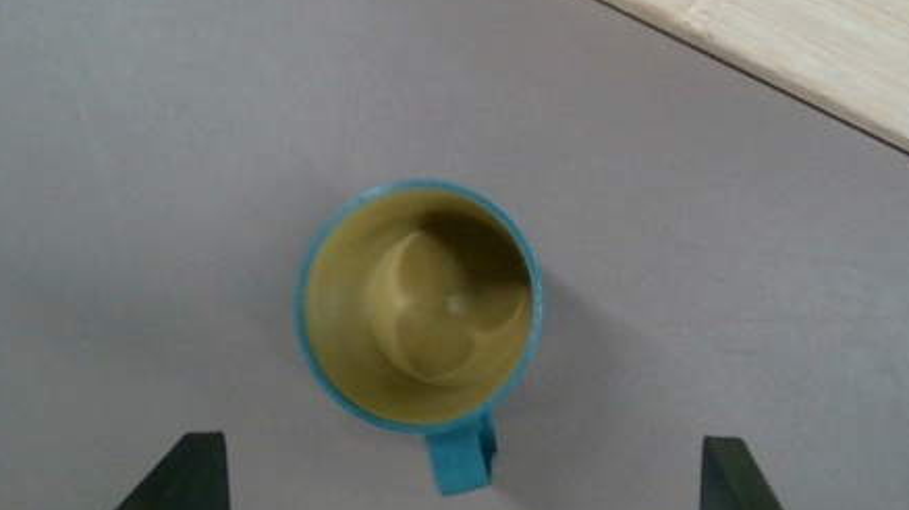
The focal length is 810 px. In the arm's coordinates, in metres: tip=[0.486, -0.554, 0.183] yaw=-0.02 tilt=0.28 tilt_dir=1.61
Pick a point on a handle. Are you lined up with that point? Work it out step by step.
Handle: at (463, 448)
Going straight down, the gripper lands at: (502, 404)
Gap right in the image ≈ -0.010 m
Gap up in the image ≈ -0.007 m
Image right, in the arm's axes = (cos(yaw), sin(yaw)) = (cos(-0.02), sin(-0.02)) = (1.000, -0.020)
Image up, in the arm's axes = (-sin(yaw), cos(yaw)) = (0.020, 1.000)
Move = gap right × image right + gap up × image up = -0.010 × (1.000, -0.020) + (-0.007) × (0.020, 1.000) = (-0.010, -0.007) m
Goal = tip + move = (0.486, -0.554) + (-0.010, -0.007) = (0.476, -0.561) m
Distance to move = √((-0.010)² + (-0.007)²) = 0.012 m
Lined up (within 0.02 m)? 0.012 < 0.02, so yes
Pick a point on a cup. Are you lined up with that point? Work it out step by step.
Cup: at (418, 293)
Going straight down, the gripper lands at: (502, 404)
Gap right in the image ≈ -0.037 m
Gap up in the image ≈ 0.049 m
Image right, in the arm's axes = (cos(yaw), sin(yaw)) = (cos(-0.02), sin(-0.02)) = (1.000, -0.020)
Image up, in the arm's axes = (-sin(yaw), cos(yaw)) = (0.020, 1.000)
Move = gap right × image right + gap up × image up = -0.037 × (1.000, -0.020) + 0.049 × (0.020, 1.000) = (-0.036, 0.050) m
Goal = tip + move = (0.486, -0.554) + (-0.036, 0.050) = (0.450, -0.504) m
Distance to move = √((-0.036)² + 0.050²) = 0.062 m
Lined up (within 0.02 m)? 0.062 ≥ 0.02, so no
